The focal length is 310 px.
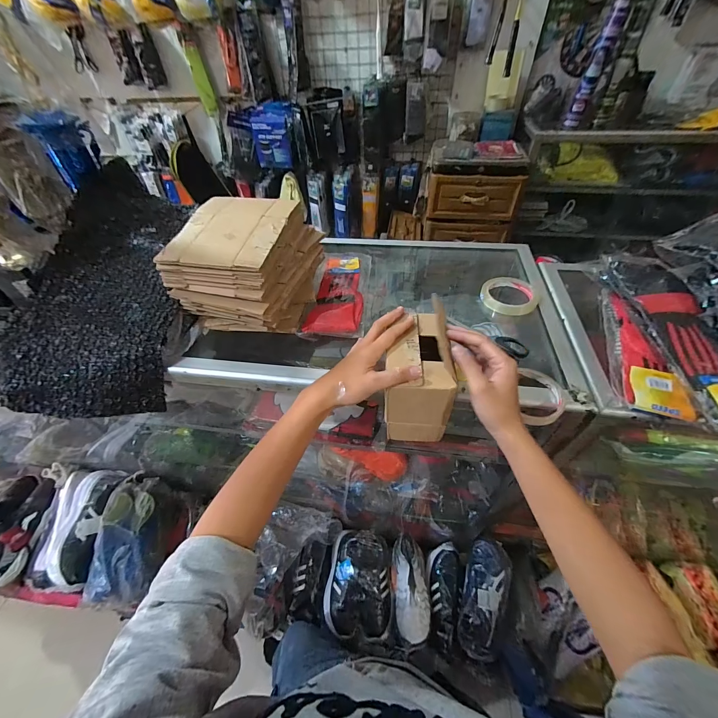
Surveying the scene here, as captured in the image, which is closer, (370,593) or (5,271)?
(5,271)

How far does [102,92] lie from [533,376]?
256.1 cm

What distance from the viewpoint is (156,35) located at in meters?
1.50

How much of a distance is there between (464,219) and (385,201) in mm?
537

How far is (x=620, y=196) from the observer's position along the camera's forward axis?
1.50 m

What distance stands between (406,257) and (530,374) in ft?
5.64

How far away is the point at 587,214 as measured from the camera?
5.224 ft

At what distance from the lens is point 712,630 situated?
0.85 m

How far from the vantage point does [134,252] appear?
0.59 m

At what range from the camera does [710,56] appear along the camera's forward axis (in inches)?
52.64

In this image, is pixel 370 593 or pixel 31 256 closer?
pixel 31 256

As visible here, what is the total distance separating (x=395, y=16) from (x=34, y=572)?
2.31 metres

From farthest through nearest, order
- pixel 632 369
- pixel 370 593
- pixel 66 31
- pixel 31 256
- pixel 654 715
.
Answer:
pixel 66 31 → pixel 370 593 → pixel 31 256 → pixel 632 369 → pixel 654 715

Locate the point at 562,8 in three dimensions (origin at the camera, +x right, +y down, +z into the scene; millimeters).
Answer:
(855, -1472, 1308)

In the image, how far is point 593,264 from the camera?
1.758 feet

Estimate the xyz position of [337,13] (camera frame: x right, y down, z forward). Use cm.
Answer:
(-9.6, -154.6, 139.5)

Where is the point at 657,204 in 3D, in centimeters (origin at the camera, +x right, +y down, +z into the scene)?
(153.3, -79.4, 160.1)

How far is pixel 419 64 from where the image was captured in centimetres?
140.8

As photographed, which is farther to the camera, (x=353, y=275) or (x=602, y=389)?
(x=353, y=275)

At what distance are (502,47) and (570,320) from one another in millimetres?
1420

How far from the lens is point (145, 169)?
1.85 metres

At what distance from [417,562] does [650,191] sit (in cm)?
197.1

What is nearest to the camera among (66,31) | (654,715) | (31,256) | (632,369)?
(654,715)
